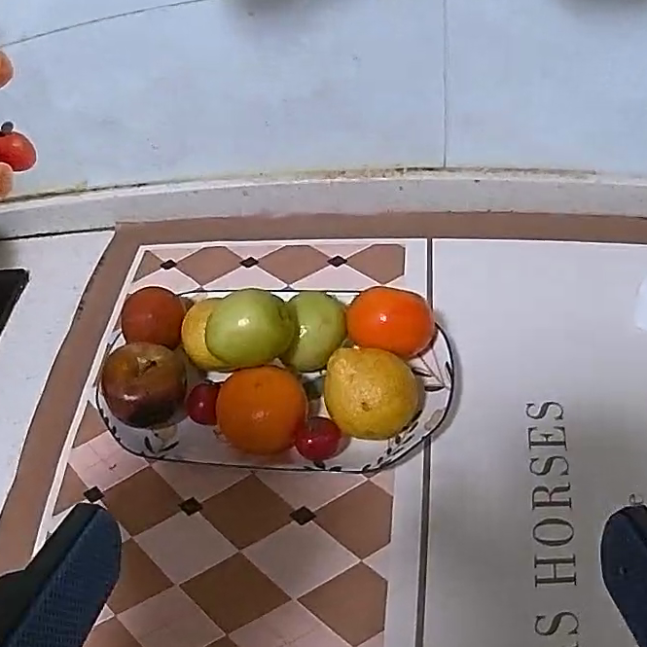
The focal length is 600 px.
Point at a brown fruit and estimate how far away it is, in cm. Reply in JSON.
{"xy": [144, 375], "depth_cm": 40.7}
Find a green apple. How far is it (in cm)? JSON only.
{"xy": [322, 317], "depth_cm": 43.1}
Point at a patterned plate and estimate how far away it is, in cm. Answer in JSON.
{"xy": [187, 441], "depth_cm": 43.1}
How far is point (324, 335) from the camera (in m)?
0.430
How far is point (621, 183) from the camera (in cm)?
52.1
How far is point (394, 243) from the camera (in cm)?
55.0
